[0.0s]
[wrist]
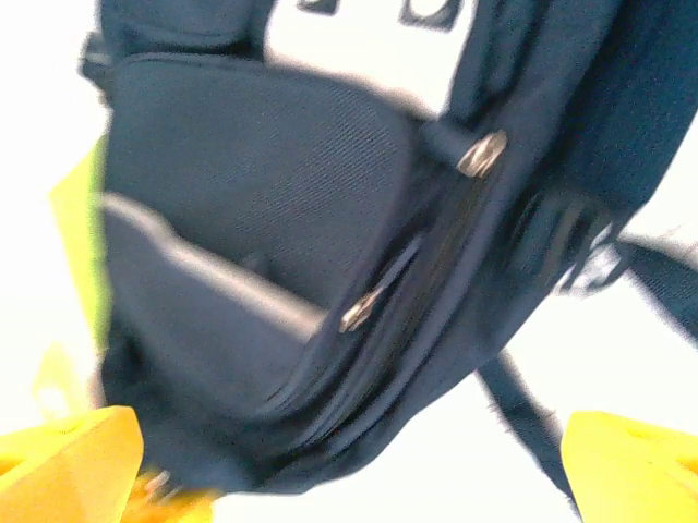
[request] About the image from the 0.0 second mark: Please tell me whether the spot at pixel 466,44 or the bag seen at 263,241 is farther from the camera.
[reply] bag seen at 263,241
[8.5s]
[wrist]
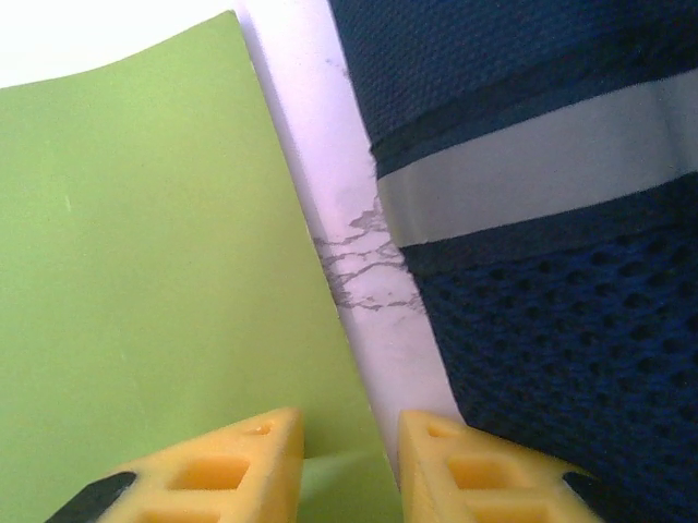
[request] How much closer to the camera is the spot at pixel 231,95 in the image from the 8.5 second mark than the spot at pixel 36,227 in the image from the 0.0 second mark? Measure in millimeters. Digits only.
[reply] 416
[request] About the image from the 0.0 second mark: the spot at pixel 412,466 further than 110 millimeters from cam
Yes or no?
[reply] Yes
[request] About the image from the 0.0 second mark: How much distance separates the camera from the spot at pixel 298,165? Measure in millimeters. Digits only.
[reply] 206
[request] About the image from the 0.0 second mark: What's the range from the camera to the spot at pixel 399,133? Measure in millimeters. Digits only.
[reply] 177
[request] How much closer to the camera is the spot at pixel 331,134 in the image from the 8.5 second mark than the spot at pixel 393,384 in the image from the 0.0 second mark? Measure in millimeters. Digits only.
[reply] 89
